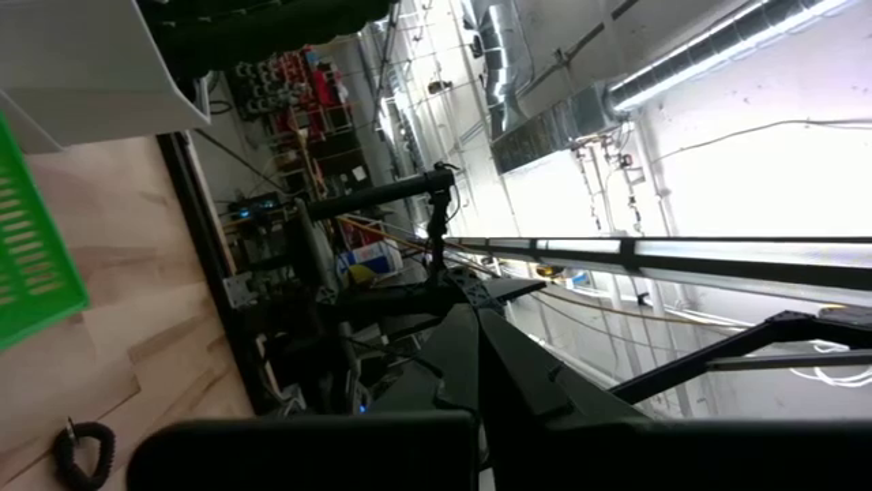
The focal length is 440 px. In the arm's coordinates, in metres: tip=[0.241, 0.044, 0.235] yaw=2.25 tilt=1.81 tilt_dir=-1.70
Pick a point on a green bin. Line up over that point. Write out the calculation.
Green bin: pixel (44, 295)
Where the gripper would land: left of the picture
Error right in the picture ~ -0.151 m (as if seen from straight overhead; perspective puts the point's pixel right of the landing spot)
Error up in the picture ~ 0.157 m
Picture right, in the arm's axes = (cos(yaw), sin(yaw)) = (cos(2.25), sin(2.25)) = (-0.628, 0.778)
Picture up, in the arm's axes = (-sin(yaw), cos(yaw)) = (-0.778, -0.628)
Move = error right * picture right + error up * picture up = -0.151 * (-0.628, 0.778) + 0.157 * (-0.778, -0.628) = (-0.027, -0.216) m
Target = tip + move = (0.241, 0.044) + (-0.027, -0.216) = (0.214, -0.172) m
Distance to move = sqrt((-0.027)**2 + (-0.216)**2) = 0.218 m
Lined up already (within 0.02 m)? 0.218 >= 0.02, so no
